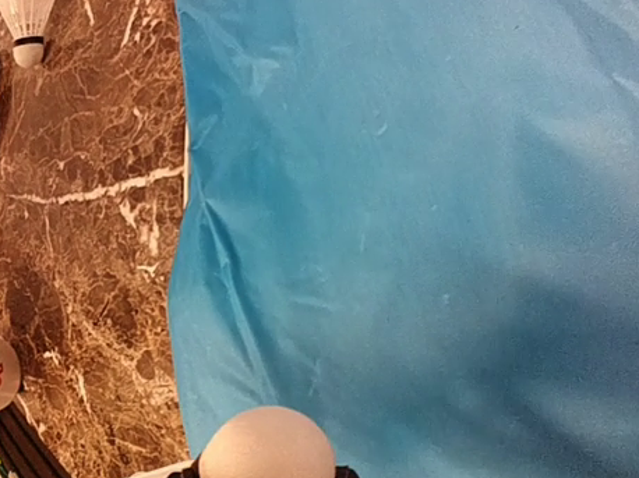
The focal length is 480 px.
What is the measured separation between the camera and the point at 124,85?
0.822 feet

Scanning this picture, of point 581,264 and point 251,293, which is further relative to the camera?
point 251,293

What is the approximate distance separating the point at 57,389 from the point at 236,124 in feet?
0.80

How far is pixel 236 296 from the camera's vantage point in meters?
0.17

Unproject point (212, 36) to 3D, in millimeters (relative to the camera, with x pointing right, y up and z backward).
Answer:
(-41, 81, -176)

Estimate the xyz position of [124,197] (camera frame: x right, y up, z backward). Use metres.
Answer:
(-0.105, 0.023, -0.244)

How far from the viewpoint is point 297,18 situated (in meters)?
0.16

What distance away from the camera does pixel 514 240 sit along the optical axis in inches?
4.80

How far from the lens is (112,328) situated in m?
0.25

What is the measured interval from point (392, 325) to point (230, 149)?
8.8 centimetres

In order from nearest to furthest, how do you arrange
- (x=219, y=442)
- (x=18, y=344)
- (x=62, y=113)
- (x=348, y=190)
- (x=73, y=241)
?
1. (x=219, y=442)
2. (x=348, y=190)
3. (x=73, y=241)
4. (x=62, y=113)
5. (x=18, y=344)

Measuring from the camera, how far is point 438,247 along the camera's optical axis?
0.14m

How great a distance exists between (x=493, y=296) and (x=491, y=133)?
1.75 inches

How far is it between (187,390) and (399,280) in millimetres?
102

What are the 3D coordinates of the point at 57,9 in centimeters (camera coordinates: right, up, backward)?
(-20.9, 19.2, -32.0)

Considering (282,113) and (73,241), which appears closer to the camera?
(282,113)

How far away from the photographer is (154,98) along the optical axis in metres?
0.23

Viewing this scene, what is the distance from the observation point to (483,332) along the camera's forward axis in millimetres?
127

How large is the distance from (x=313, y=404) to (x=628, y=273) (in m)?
0.11

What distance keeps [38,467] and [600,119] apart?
430 millimetres

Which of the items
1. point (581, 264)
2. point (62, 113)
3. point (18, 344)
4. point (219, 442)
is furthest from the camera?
point (18, 344)

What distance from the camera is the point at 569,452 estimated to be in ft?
0.35

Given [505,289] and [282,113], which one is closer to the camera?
[505,289]
